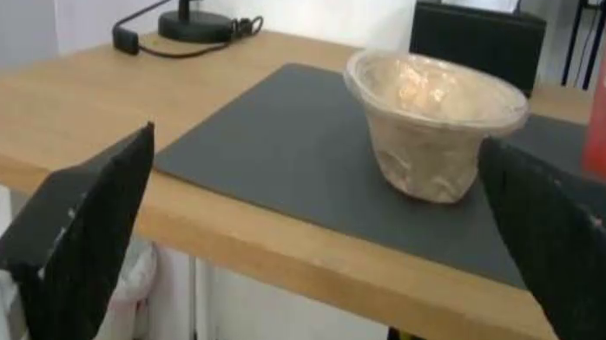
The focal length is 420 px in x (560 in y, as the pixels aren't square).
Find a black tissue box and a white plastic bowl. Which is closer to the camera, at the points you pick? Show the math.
Black tissue box: pixel (496, 42), depth ≈ 66.4 cm
White plastic bowl: pixel (444, 120), depth ≈ 27.8 cm
Comparison: 27.8 < 66.4
Answer: white plastic bowl
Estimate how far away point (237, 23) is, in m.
0.813
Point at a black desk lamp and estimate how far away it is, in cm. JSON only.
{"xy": [186, 25], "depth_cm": 76.3}
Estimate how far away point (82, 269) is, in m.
0.088
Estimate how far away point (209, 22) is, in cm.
78.3
